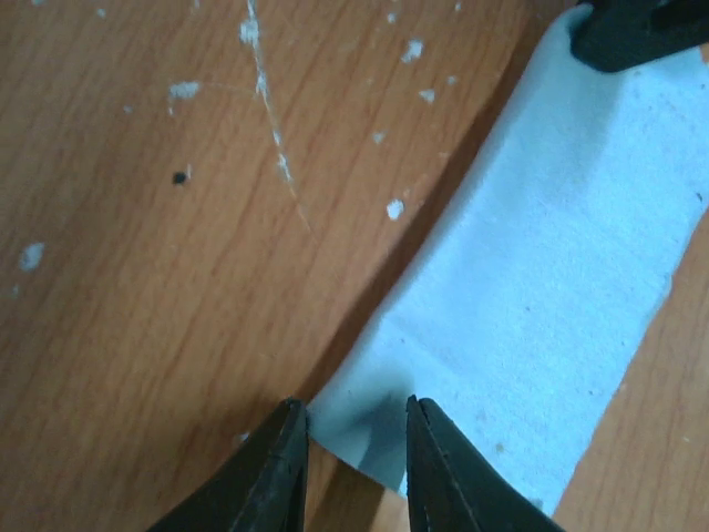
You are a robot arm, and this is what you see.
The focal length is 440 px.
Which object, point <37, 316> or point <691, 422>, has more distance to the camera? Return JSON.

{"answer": "point <691, 422>"}

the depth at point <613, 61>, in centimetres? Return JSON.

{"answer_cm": 11.0}

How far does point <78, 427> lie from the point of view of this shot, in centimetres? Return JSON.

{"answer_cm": 9.0}

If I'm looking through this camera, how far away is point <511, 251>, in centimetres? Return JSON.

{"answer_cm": 10.9}

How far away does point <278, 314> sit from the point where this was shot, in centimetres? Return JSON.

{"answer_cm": 9.9}

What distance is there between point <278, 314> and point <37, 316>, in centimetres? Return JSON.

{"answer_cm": 5.0}

